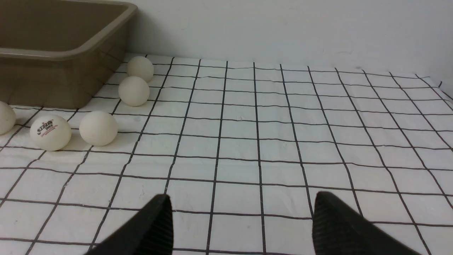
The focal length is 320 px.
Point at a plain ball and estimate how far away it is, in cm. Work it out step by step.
Location: (140, 68)
Edges: (127, 63), (153, 72)
Size in the image = √((153 - 127)² + (72 - 63)²) = 28 px
Actual size ≈ 4.0 cm
Distance = focal length · actual size / size in the image = 320 · 4.0 / 28 = 45.7 cm
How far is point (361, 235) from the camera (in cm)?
8.4
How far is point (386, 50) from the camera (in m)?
0.56
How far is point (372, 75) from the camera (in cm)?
56.2
